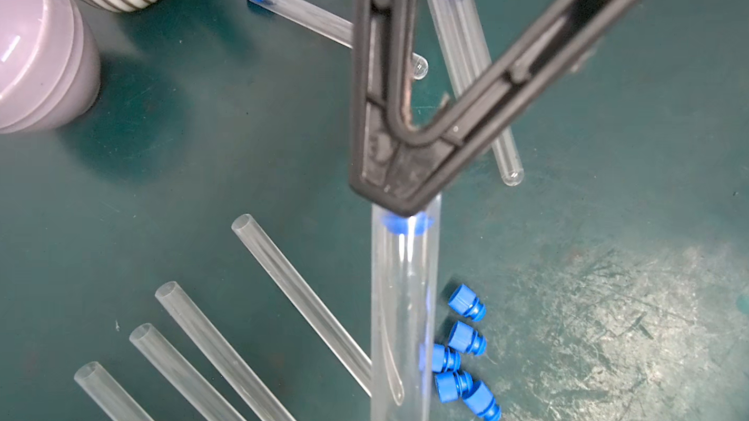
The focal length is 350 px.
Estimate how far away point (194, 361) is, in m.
0.24
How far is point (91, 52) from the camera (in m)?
0.25
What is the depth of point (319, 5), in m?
0.26
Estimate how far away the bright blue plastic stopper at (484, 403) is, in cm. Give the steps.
Real span: about 2.3 cm
Edges: (472, 391), (499, 419)
Apparent span = sqrt((499 - 472)^2 + (419 - 391)^2) = 39 px
Distance from the camera = focal length * real span / apparent span = 350 * 2.3 / 39 = 20.6 cm
